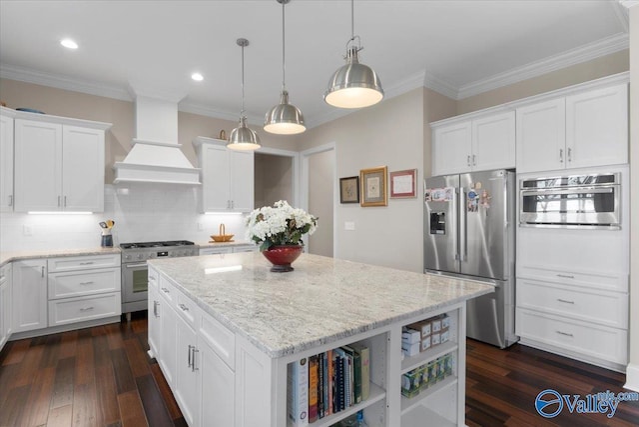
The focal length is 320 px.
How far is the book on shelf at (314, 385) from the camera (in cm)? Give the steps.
Endpoints: (313, 356), (313, 422)
Actual size ~ 23.8 cm
Size in pixels = 422 - 356 = 66 px
Depth = focal length * actual size / size in pixels = 320 * 23.8 / 66 = 115.4 cm
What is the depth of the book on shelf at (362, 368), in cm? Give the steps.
Endpoints: (358, 344), (366, 399)
Actual size ~ 23.2 cm
Size in pixels = sqrt((366 - 358)**2 + (399 - 344)**2) = 56 px
Depth = focal length * actual size / size in pixels = 320 * 23.2 / 56 = 132.6 cm
